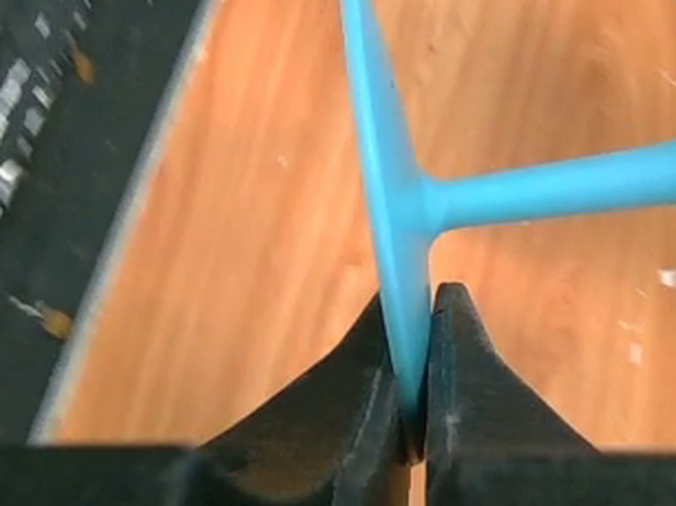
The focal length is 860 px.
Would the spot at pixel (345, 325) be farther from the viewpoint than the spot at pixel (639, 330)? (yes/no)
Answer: No
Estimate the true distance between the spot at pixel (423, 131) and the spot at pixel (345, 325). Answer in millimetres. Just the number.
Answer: 78
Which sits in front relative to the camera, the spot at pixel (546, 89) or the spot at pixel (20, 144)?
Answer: spot at pixel (20, 144)
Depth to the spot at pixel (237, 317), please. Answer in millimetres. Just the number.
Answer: 271
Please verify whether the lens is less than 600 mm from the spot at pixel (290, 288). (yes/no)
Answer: Yes
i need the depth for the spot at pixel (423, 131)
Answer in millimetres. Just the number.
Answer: 313
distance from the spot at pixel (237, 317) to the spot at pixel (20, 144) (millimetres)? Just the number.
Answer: 78
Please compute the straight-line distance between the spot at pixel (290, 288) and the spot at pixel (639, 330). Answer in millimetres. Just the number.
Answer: 162
